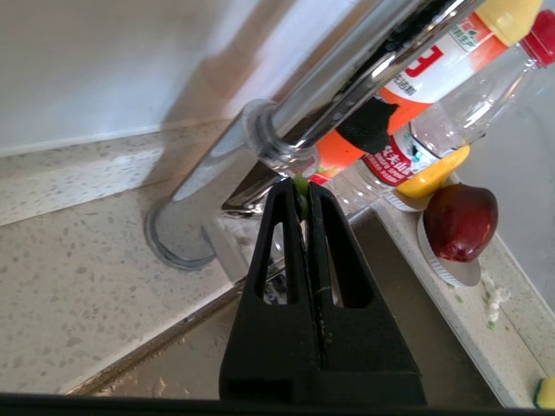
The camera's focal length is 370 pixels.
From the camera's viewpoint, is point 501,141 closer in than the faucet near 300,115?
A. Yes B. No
B
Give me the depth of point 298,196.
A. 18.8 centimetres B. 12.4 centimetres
B
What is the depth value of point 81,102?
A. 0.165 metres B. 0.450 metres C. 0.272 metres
A
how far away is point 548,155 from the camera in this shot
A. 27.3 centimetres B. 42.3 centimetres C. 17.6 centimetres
B
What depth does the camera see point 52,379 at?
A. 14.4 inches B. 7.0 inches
B
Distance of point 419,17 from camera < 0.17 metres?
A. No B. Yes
B
